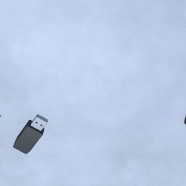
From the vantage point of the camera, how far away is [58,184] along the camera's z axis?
0.230m

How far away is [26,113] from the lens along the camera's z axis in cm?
17.6

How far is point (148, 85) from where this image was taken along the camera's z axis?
17.2cm

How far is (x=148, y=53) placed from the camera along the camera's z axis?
155mm

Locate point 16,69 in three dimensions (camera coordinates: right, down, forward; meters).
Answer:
(-0.071, -0.021, 0.151)

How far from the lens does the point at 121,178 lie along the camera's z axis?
0.232 meters

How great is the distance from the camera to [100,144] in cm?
20.5

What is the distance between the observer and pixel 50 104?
0.569 feet

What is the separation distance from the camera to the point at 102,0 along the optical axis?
0.126m
